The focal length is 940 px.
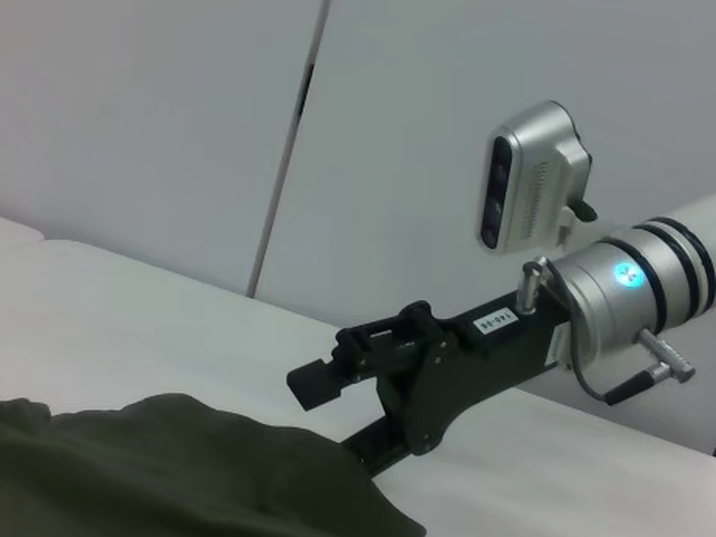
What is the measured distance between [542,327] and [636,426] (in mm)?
338

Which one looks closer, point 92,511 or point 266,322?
point 92,511

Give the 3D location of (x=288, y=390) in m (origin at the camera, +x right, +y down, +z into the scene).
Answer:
(-0.046, 0.081, 0.620)

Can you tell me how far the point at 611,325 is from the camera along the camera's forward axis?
0.488 m

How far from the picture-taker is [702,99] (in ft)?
2.388

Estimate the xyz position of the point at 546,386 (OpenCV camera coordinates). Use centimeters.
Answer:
(15.3, 9.6, 78.8)

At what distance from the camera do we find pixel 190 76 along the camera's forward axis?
0.793 m

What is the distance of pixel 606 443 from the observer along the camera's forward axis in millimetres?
710

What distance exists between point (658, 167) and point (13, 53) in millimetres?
552

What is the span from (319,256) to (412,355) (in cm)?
34.6

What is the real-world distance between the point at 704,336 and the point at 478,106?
0.256 metres

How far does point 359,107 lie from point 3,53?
0.325 meters

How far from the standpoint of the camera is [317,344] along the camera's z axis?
2.414ft

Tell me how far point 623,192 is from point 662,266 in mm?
266

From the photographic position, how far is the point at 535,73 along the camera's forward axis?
0.743 metres

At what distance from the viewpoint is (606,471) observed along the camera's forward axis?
25.66 inches

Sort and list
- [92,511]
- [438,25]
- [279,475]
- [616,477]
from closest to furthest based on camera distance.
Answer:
1. [92,511]
2. [279,475]
3. [616,477]
4. [438,25]

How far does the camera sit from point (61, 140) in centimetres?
82.6

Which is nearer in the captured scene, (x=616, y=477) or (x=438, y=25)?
(x=616, y=477)

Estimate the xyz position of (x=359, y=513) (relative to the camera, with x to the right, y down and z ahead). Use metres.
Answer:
(0.000, 0.119, 0.462)

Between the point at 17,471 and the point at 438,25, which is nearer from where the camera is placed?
the point at 17,471

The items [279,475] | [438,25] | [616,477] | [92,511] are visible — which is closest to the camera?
[92,511]

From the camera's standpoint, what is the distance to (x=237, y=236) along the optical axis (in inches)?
31.98
